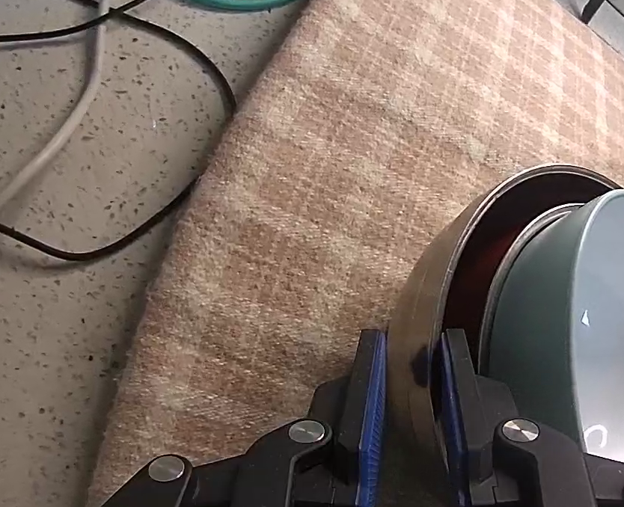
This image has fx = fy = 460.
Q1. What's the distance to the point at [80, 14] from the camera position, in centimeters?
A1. 20.1 centimeters

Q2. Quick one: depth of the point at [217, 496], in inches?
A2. 2.9 inches

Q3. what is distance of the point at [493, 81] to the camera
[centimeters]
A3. 23.9 centimeters

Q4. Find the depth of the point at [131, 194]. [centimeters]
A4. 19.5 centimeters

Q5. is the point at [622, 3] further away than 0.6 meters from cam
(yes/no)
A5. no

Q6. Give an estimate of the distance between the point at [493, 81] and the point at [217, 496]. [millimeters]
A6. 251 millimeters

